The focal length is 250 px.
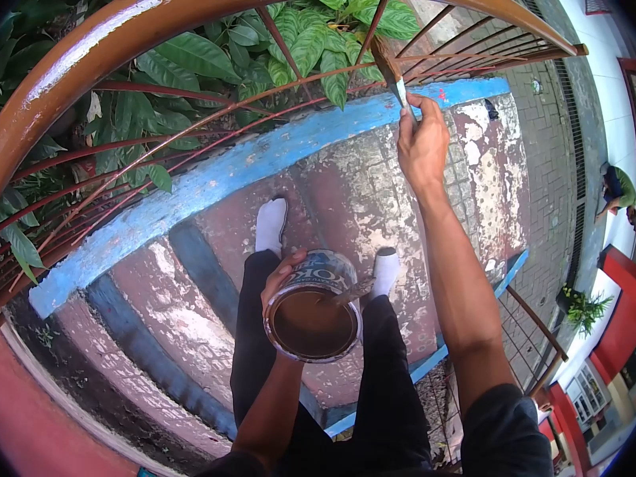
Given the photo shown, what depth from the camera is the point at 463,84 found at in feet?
3.116

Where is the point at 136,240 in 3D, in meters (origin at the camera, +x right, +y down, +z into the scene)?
(-0.555, 0.007, 0.602)

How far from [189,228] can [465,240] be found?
2.577ft

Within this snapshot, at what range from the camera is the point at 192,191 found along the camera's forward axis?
64.3 centimetres

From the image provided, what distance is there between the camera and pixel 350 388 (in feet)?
3.732

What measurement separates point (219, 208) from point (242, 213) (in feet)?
0.282

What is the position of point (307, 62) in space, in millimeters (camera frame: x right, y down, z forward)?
(-22, -426, 482)

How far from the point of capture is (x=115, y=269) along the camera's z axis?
2.196ft

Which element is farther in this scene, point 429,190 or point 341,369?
point 341,369

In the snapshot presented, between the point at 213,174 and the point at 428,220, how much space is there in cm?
59.2

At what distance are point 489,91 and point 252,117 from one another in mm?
1452

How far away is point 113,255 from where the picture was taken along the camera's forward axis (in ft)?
1.904

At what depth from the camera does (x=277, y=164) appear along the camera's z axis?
710 mm

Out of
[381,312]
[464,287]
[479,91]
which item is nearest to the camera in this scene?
[464,287]

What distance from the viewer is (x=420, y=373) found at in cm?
128.3

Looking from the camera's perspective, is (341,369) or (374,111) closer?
(374,111)

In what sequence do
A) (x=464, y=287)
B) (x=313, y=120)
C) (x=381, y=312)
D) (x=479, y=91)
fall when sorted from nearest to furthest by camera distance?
(x=464, y=287) < (x=313, y=120) < (x=381, y=312) < (x=479, y=91)

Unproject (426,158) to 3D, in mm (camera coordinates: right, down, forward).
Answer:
(150, -109, 300)

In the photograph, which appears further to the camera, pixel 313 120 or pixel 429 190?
pixel 313 120

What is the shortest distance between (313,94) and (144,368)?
1.297 meters

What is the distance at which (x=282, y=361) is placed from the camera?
347 mm

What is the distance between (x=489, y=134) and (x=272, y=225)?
1.439m

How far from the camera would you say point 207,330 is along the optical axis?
757 mm
